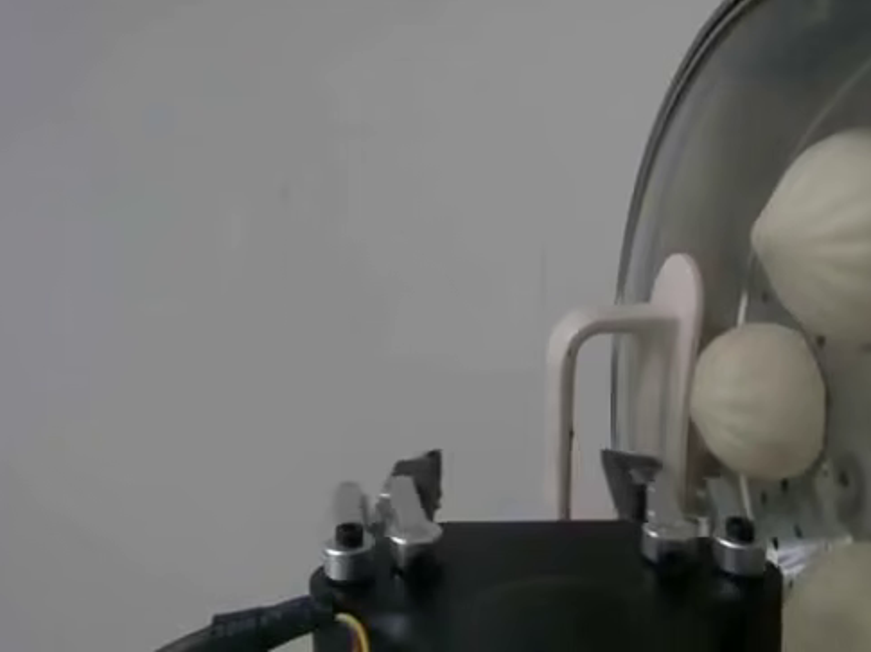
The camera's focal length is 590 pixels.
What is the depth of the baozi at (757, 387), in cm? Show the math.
Actual span ≈ 7.2 cm
Endpoints: (757, 324), (757, 478)
Apparent span = 478 - 324 = 154 px
Distance from the camera = focal length × actual span / apparent span = 590 × 7.2 / 154 = 27.6 cm
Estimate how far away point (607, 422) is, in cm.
53.5
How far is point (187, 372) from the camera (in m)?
0.519
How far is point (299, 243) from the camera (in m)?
0.499
